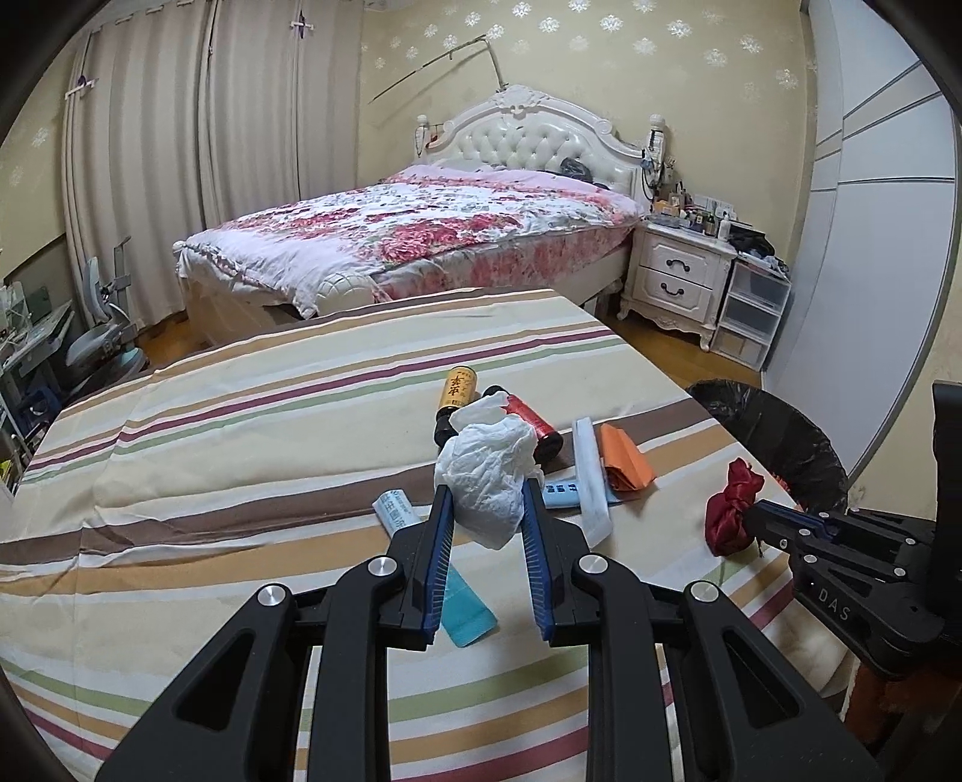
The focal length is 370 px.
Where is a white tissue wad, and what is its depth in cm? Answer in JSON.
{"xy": [486, 465], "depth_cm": 11.5}
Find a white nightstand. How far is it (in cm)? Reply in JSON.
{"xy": [679, 270], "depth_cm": 155.1}
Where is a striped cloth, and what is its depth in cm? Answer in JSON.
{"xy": [215, 476], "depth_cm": 21.3}
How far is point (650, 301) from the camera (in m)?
1.72
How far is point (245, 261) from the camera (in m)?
0.69
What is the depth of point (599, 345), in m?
0.36
